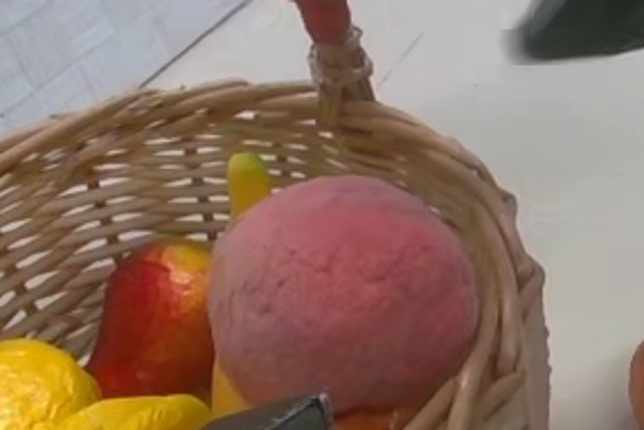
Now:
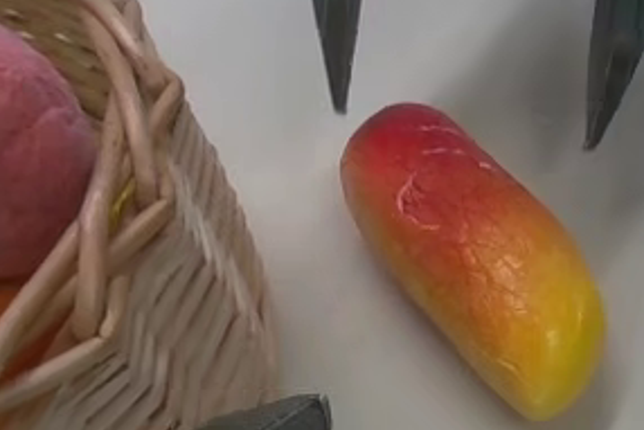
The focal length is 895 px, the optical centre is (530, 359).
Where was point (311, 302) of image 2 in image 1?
out of view
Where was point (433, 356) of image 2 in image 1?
out of view
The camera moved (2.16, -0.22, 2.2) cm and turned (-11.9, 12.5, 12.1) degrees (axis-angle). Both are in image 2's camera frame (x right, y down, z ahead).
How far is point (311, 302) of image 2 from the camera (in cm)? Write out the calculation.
Match in image 1: out of view, so can't triangulate
Depth ≈ 28.0 cm
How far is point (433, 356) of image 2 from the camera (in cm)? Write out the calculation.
Match in image 1: out of view, so can't triangulate
Depth ≈ 26.7 cm
